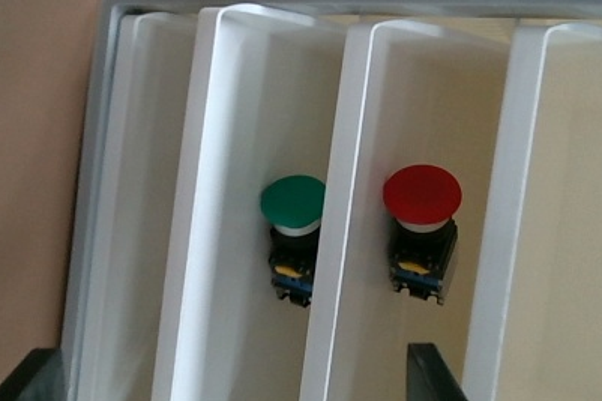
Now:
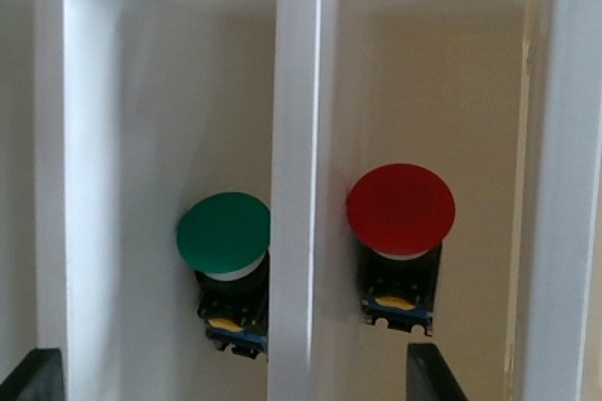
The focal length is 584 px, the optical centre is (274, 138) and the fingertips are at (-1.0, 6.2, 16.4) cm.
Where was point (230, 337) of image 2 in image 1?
[289, 285]
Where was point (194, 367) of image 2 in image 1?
[261, 304]
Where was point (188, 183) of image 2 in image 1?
[273, 164]
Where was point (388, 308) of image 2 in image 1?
[408, 273]
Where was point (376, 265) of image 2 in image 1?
[402, 236]
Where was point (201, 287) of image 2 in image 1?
[273, 242]
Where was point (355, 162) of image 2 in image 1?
[393, 160]
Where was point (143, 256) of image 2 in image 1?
[236, 215]
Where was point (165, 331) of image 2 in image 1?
[244, 272]
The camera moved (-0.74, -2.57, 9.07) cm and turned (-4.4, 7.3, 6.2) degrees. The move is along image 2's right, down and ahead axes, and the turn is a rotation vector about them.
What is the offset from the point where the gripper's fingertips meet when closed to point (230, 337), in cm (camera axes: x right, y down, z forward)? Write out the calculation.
Match in image 1: (289, 285)
Lens distortion: small
With the camera's turn undone = (289, 285) rotated by (4.4, -7.3, -6.2) degrees = (228, 240)
Disparity in y = 240 - 337 = -97 px
Pixels from centre = 240 - 138 = 102 px
Depth = (focal length * move down - pixels from centre * move ahead) / disparity = (584 * (-2.57) - 102 * 9.07) / (-97) = (-1500.88 - 925.14) / (-97) = -2426.02 / (-97) = 25.0 cm
Right of the camera = (x - centre x) * depth / focal length = (230 - 274) * 25.0 / 584 = -1.9 cm
Down from the camera = (y - centre y) * depth / focal length = (337 - 138) * 25.0 / 584 = 8.5 cm
Offset = (right, down, depth) - fingertips = (-1.9, 8.5, 25.0) - (-1.0, 6.2, 16.4) = (-0.9, 2.3, 8.6) cm
Between the fingers? no
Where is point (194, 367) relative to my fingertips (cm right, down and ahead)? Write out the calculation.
Match in image 1: (261, 304)
Lens distortion: small
With the camera's turn undone = (261, 304) rotated by (4.4, -7.3, -6.2) degrees = (203, 262)
Disparity in y = 262 - 367 = -105 px
Pixels from centre = 262 - 138 = 124 px
Depth = (focal length * move down - pixels from centre * move ahead) / disparity = (584 * (-2.57) - 124 * 9.07) / (-105) = (-1500.88 - 1124.68) / (-105) = -2625.56 / (-105) = 25.0 cm
Right of the camera = (x - centre x) * depth / focal length = (194 - 274) * 25.0 / 584 = -3.4 cm
Down from the camera = (y - centre y) * depth / focal length = (367 - 138) * 25.0 / 584 = 9.8 cm
Offset = (right, down, depth) - fingertips = (-3.4, 9.8, 25.0) - (-1.0, 6.2, 16.4) = (-2.4, 3.6, 8.6) cm
Between the fingers? no
